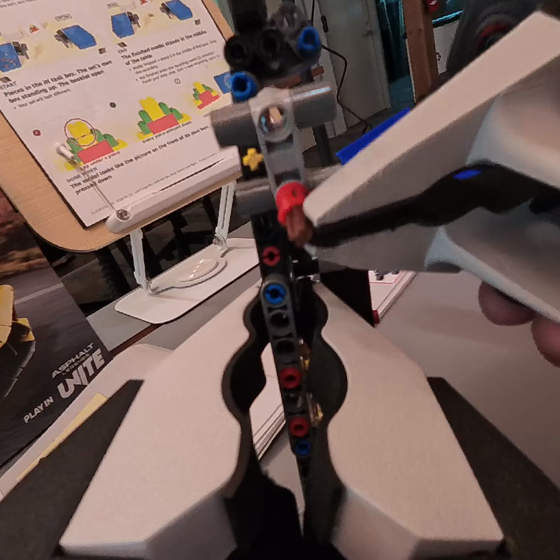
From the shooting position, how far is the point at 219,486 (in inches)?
2.67

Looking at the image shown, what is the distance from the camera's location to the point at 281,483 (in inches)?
10.11

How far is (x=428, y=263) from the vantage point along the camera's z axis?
0.115 meters

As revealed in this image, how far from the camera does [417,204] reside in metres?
0.104

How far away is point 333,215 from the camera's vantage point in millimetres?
90

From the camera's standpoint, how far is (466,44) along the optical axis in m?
0.198

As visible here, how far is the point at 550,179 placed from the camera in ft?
0.286

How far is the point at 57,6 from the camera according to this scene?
20.27 inches

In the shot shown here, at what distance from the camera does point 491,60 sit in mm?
95
